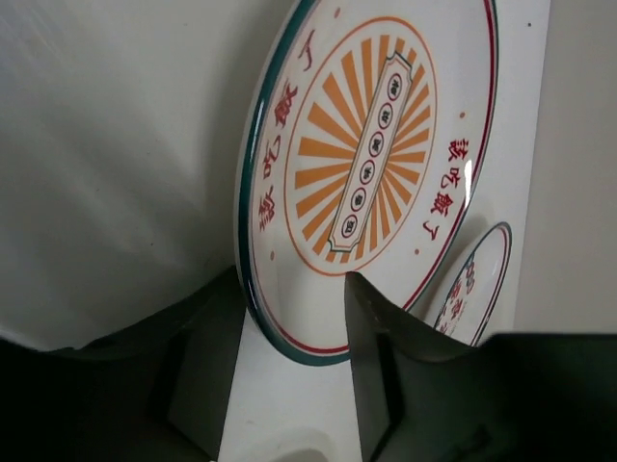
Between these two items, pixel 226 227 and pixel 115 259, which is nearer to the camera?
pixel 115 259

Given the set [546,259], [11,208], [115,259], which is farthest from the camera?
[546,259]

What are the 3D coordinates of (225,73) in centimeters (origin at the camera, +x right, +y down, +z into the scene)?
(-2.6, -5.0, 11.7)

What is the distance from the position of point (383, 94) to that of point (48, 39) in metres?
0.134

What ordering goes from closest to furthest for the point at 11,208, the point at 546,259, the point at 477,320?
the point at 11,208 < the point at 477,320 < the point at 546,259

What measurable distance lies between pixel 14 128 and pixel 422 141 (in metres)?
0.194

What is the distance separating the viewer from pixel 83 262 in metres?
0.104

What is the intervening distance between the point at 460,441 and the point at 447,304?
35.1cm

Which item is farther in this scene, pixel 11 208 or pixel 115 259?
pixel 115 259

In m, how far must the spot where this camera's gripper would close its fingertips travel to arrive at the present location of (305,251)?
0.024

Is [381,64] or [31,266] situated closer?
[31,266]

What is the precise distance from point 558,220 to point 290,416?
0.469 meters

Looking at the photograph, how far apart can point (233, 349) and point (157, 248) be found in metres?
0.045

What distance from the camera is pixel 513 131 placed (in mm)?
358

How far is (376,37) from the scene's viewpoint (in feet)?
0.523

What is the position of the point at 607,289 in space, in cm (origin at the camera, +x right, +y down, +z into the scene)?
(44.2, 8.1, 55.2)

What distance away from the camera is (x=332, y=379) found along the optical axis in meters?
0.243

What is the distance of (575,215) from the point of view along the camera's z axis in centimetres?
48.2

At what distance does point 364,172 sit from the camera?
0.612 ft

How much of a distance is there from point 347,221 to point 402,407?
135mm

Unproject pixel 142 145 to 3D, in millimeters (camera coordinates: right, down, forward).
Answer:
(-47, -25, 106)

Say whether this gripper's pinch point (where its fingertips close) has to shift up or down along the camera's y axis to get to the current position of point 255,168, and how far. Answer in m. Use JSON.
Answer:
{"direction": "up", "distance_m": 0.037}

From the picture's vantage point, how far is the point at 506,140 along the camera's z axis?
1.155 ft

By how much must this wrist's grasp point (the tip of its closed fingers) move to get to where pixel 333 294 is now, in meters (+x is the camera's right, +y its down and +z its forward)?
(0.019, 0.015, 0.052)

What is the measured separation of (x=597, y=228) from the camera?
47.7 cm

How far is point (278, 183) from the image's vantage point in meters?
0.141

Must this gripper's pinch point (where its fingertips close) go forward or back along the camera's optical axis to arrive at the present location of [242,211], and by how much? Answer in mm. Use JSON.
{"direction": "back", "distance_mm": 34}
